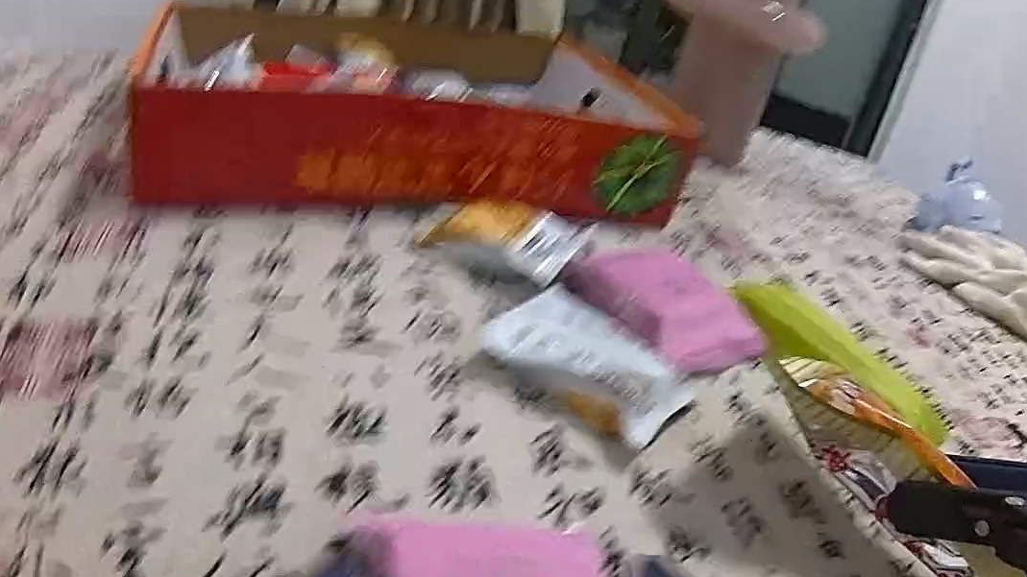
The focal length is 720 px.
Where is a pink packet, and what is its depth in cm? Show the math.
Pixel: (658, 295)
Opposite edges: (599, 253), (745, 360)
Span in the image = √((745 − 599)² + (360 − 253)²) = 181 px
Actual span ≈ 8.7 cm
Depth = focal length × actual span / span in the image = 720 × 8.7 / 181 = 34.6 cm
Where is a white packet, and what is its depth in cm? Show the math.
Pixel: (567, 348)
Opposite edges: (512, 310), (670, 420)
Span in the image = √((670 − 512)² + (420 − 310)²) = 193 px
Actual span ≈ 7.6 cm
Depth = focal length × actual span / span in the image = 720 × 7.6 / 193 = 28.4 cm
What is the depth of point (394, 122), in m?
0.332
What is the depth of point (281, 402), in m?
0.240
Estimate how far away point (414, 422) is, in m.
0.249
